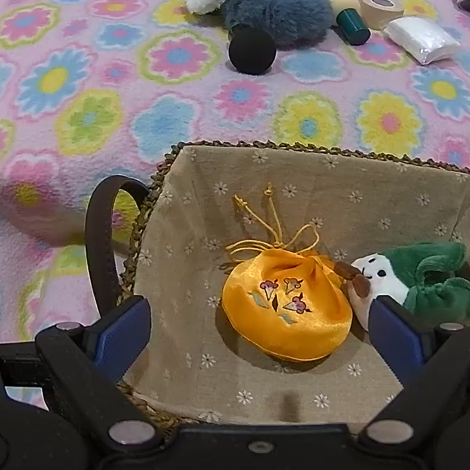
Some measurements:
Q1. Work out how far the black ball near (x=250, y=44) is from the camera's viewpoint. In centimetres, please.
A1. 33.1 centimetres

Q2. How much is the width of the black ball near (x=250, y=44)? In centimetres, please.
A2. 3.8 centimetres

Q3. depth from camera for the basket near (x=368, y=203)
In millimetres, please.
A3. 297 millimetres

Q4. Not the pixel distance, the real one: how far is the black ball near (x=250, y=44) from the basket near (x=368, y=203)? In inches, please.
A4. 6.0 inches

